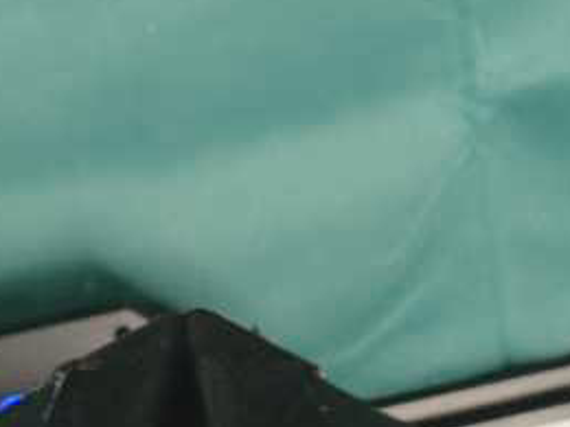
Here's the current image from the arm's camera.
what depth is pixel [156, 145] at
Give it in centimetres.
Pixel [156, 145] sits about 30.8 cm away.
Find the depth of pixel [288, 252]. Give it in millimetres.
322 mm, roughly.
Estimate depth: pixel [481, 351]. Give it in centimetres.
About 34.0 cm from the camera.
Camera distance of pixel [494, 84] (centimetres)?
Depth: 31.6 cm.
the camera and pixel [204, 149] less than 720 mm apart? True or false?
true
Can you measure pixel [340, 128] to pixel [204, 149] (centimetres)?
3.0 cm or so.
